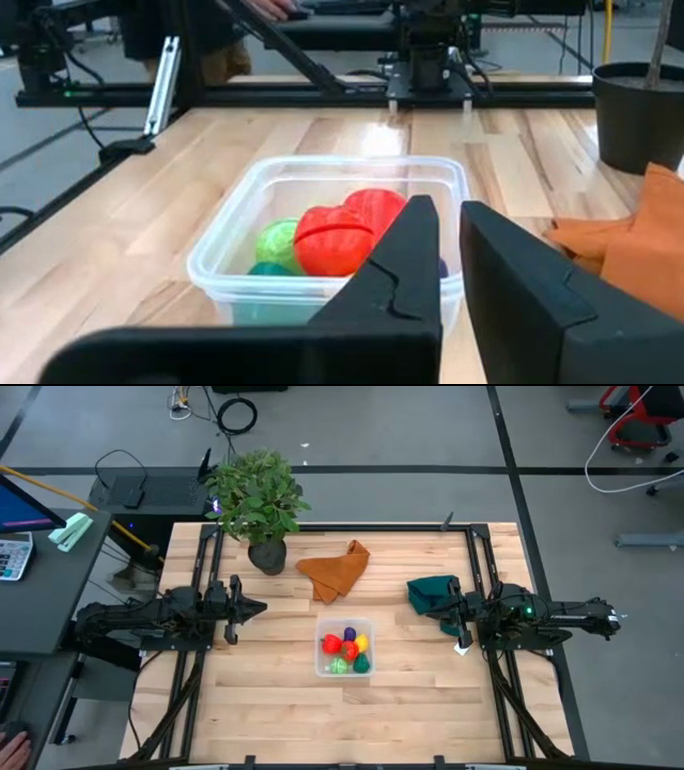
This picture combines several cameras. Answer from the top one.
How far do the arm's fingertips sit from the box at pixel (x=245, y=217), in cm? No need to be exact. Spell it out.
Twenty-nine centimetres.
